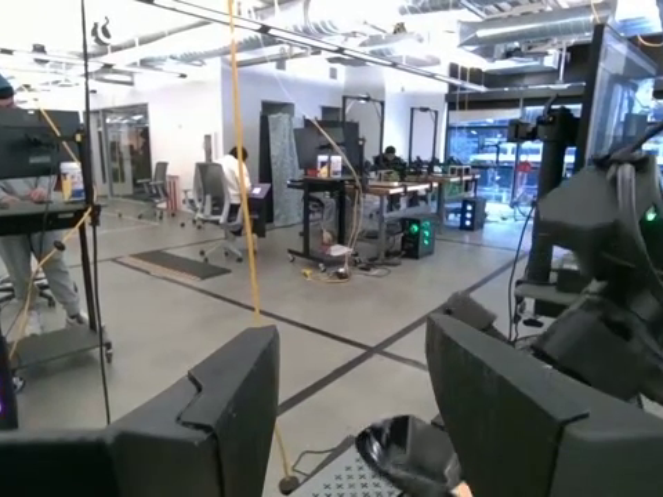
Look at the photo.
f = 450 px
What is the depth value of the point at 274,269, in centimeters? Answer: 458.7 cm
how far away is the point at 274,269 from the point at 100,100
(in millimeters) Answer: 3419 mm
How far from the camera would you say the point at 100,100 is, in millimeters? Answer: 5661 mm
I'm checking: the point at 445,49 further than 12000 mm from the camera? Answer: No
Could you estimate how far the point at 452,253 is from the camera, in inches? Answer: 207.1 in
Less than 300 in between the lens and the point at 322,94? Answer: Yes
